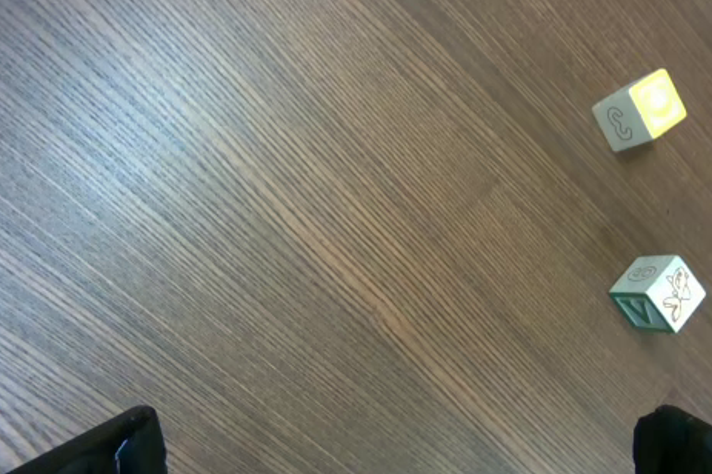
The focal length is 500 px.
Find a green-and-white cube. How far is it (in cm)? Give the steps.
Pixel: (658, 293)
Edge pixels: (630, 321), (687, 265)
Span in pixels = sqrt((687 - 630)^2 + (321 - 265)^2) = 80 px
Actual span: about 4.3 cm
Distance = focal length * actual span / span in pixels = 500 * 4.3 / 80 = 26.9 cm
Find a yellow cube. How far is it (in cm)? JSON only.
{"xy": [638, 110], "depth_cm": 26.1}
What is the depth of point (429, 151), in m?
0.255
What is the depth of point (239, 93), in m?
0.227
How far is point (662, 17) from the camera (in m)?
0.311
